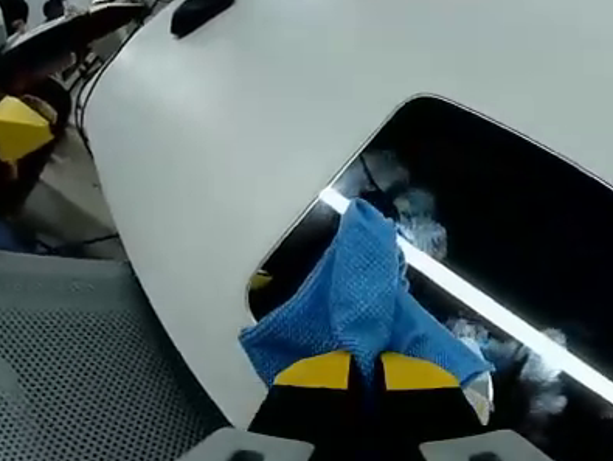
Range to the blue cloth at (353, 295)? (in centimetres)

10.4 centimetres.

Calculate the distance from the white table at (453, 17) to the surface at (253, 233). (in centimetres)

22.6 centimetres.

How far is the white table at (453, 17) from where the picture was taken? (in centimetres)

20.1 centimetres.

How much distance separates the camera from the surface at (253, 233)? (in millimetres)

185 millimetres.

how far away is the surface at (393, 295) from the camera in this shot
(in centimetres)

10.5 centimetres.

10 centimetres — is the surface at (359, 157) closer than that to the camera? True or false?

False.

